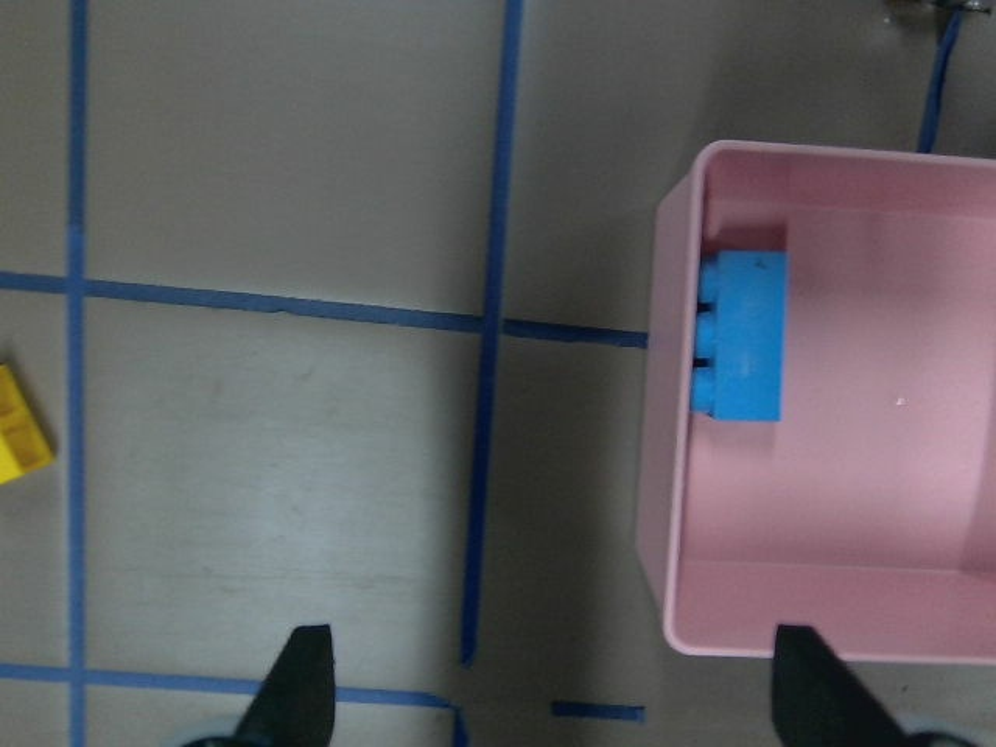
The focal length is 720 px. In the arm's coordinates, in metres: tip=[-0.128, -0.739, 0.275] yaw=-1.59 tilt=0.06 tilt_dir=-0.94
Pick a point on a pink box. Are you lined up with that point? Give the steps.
Pink box: at (842, 517)
Going straight down, the gripper lands at: (504, 436)
Offset right in the image ≈ 0.211 m
Offset up in the image ≈ -0.057 m
Image right, in the arm's axes = (cos(yaw), sin(yaw)) = (cos(-1.59), sin(-1.59)) = (-0.019, -1.000)
Image up, in the arm's axes = (-sin(yaw), cos(yaw)) = (1.000, -0.019)
Move = offset right × image right + offset up × image up = 0.211 × (-0.019, -1.000) + (-0.057) × (1.000, -0.019) = (-0.061, -0.210) m
Target = tip + move = (-0.128, -0.739) + (-0.061, -0.210) = (-0.189, -0.949) m
Distance to move = √((-0.061)² + (-0.210)²) = 0.219 m
Lined up (within 0.02 m)? 0.219 ≥ 0.02, so no
